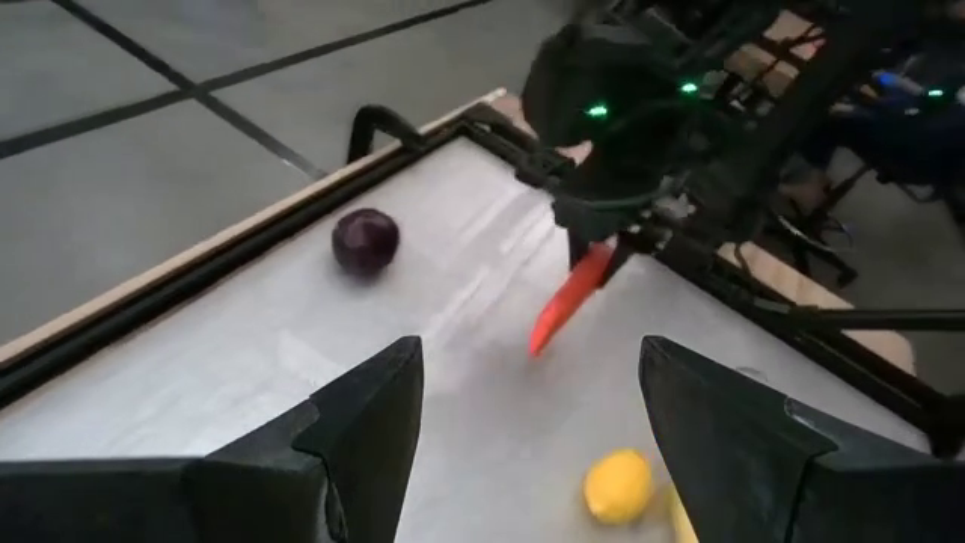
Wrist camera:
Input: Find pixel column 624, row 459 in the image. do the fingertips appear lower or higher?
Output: The fingertips are higher in the image.
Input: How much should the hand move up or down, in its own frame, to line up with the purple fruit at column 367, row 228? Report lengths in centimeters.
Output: The gripper should go 6.0 cm down.
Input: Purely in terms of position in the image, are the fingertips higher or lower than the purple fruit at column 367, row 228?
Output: In the image, the fingertips appear lower than the purple fruit at column 367, row 228.
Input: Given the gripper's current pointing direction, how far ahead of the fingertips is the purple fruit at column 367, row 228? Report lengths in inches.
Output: Looks like 14.0 in.
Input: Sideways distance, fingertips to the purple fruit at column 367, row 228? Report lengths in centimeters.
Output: It comes to 12.6 cm left.
